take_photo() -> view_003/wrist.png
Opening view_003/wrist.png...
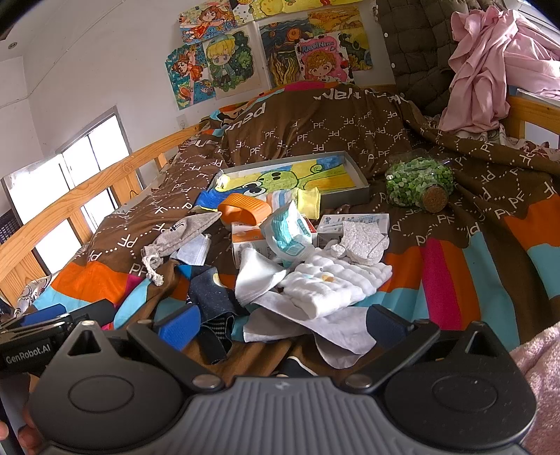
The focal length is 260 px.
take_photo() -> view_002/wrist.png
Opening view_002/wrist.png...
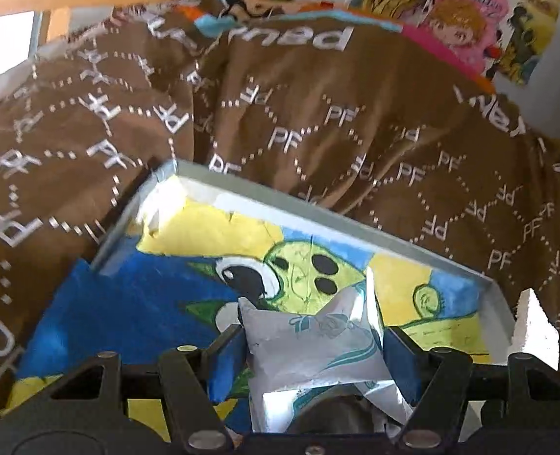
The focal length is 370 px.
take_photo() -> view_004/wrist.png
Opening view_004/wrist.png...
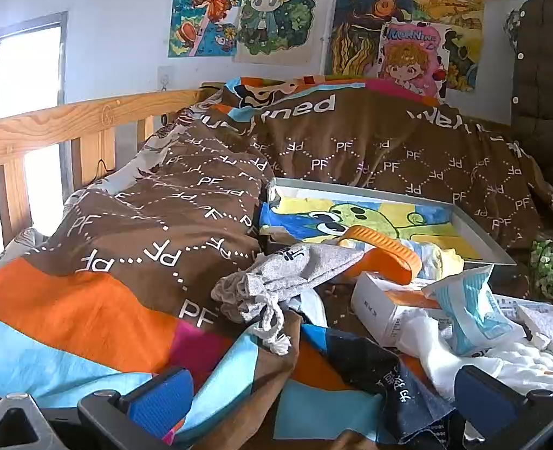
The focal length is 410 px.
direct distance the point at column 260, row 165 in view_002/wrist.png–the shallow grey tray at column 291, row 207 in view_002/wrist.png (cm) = 7.3
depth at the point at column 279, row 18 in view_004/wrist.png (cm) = 126.8
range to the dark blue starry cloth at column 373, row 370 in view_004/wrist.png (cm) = 28.1
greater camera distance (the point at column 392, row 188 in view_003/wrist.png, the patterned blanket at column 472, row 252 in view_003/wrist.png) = point at column 392, row 188 in view_003/wrist.png
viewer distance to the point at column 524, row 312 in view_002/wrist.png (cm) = 18.4
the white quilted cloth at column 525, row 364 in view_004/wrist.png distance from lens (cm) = 28.7
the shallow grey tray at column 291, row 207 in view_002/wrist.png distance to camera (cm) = 31.9
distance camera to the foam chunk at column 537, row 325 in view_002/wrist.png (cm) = 17.8
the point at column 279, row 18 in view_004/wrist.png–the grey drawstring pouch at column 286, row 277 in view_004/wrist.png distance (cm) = 119.1
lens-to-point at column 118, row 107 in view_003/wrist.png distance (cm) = 129.6
